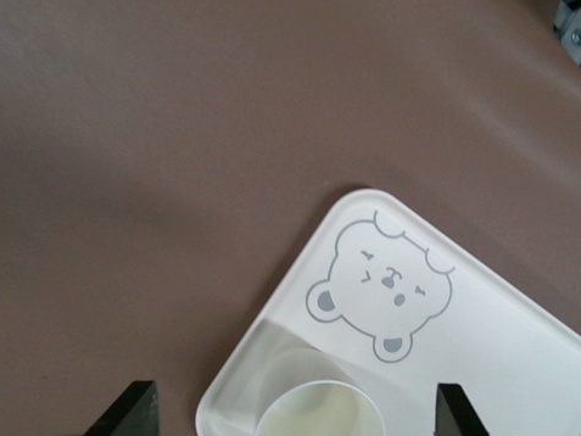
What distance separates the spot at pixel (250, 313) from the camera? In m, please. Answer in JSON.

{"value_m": 0.335}

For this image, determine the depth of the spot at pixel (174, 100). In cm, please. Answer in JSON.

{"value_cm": 31.8}

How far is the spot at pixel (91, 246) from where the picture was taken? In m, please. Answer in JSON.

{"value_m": 0.318}

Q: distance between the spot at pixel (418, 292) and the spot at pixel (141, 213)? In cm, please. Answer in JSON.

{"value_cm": 20.4}

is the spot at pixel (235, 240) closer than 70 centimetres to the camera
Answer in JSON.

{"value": true}

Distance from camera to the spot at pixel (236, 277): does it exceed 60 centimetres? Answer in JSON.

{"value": false}

